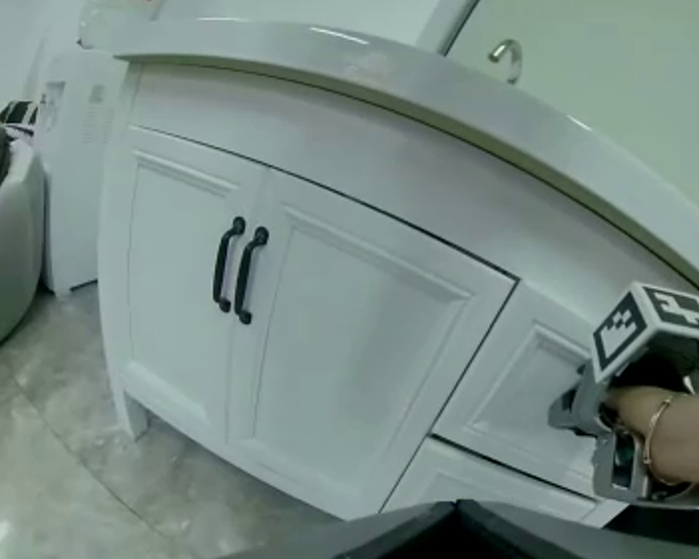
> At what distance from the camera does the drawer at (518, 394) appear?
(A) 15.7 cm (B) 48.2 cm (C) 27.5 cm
C
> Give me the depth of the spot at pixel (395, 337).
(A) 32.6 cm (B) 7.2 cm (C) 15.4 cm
A
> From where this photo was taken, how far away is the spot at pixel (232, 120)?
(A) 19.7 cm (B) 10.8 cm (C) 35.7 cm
C
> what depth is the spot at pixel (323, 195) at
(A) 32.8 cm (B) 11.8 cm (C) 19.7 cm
A
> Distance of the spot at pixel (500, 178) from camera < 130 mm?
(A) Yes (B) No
B
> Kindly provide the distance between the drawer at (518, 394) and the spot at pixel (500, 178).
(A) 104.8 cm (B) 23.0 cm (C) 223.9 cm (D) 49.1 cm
B
